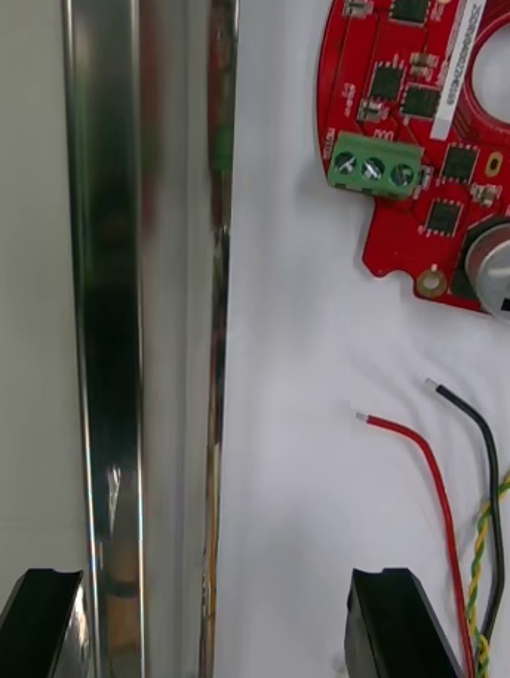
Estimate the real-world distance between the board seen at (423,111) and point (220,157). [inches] 1.5 in
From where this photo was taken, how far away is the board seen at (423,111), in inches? 4.2 in
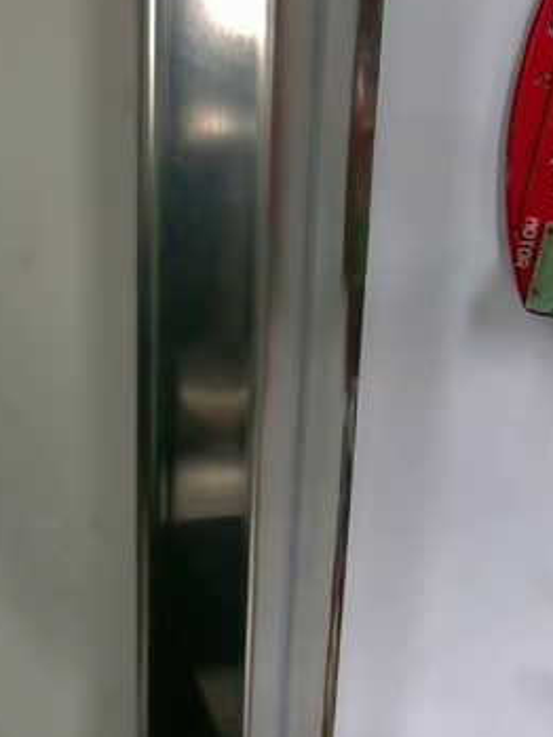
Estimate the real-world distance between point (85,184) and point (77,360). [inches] 0.9 in
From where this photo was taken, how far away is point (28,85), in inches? 3.9 in
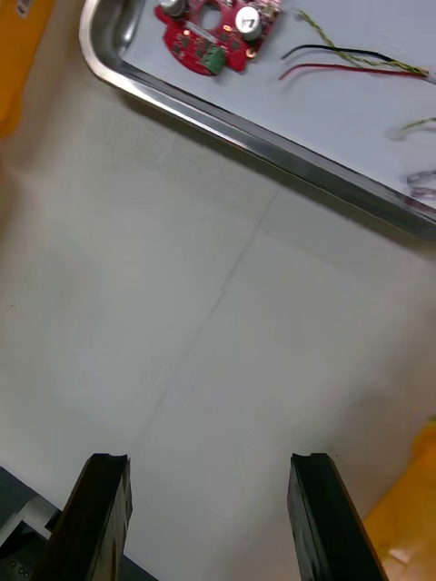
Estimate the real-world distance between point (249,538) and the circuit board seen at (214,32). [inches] 16.6 in
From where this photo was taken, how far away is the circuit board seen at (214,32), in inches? 10.5 in
